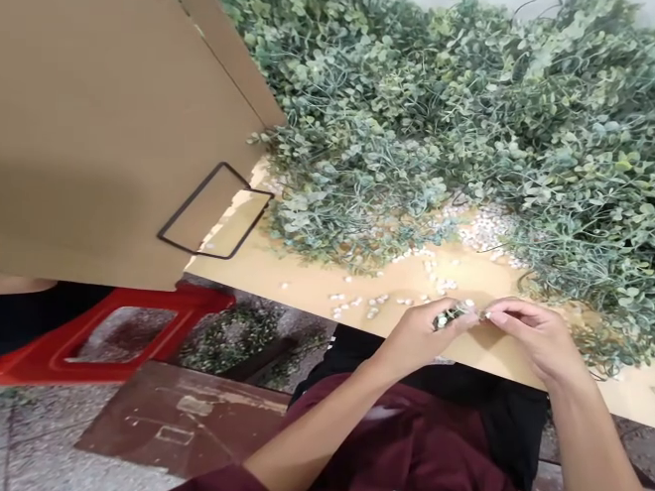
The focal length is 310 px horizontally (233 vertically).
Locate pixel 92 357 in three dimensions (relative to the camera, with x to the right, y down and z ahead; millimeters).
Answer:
(-750, 501, 1406)

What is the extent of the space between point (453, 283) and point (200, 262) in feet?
1.165

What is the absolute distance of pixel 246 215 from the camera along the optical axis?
1.722 ft

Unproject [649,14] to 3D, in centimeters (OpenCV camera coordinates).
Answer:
(42.7, -41.9, 29.3)

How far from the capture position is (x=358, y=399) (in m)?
0.345

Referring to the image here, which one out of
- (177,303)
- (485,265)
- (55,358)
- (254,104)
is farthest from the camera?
(177,303)

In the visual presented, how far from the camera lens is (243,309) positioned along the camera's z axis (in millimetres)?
1291

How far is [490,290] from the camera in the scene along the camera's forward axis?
0.392 meters

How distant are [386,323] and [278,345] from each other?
847 mm

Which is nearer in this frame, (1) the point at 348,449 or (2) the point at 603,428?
(2) the point at 603,428

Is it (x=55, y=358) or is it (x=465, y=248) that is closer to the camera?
(x=465, y=248)

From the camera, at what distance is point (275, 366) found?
1.142 m

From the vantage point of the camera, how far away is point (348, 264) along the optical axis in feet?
1.475

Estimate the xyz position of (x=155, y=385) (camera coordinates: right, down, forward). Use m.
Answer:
(-0.275, 0.319, 0.683)

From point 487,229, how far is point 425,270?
0.127 m

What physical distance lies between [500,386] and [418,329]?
28.2 centimetres

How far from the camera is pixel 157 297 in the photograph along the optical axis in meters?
0.995

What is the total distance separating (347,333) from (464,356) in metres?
0.252

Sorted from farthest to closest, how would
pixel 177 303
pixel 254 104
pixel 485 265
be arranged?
1. pixel 177 303
2. pixel 254 104
3. pixel 485 265

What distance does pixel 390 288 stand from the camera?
0.427 metres

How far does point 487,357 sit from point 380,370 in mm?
140

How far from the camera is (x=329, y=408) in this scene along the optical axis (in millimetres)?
347
